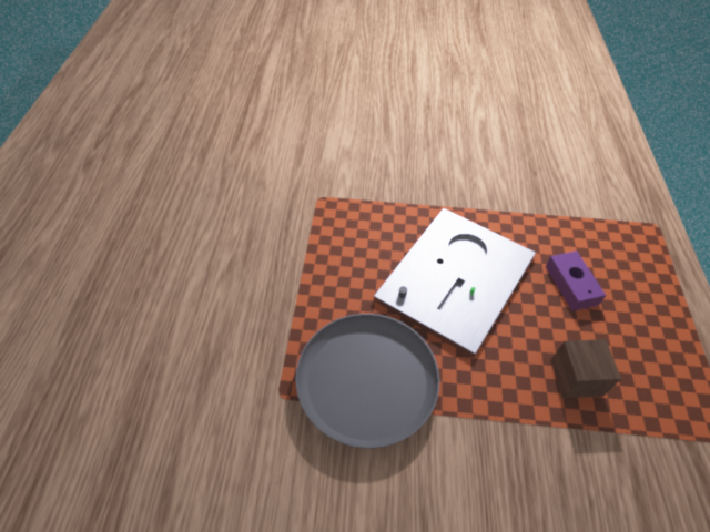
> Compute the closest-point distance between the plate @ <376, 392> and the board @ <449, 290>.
0.7 inches
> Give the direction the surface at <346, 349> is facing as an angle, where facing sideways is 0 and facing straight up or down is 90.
90°
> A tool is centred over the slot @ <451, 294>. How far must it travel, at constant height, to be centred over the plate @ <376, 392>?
5.4 inches
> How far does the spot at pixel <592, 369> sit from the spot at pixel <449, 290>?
6.5 inches
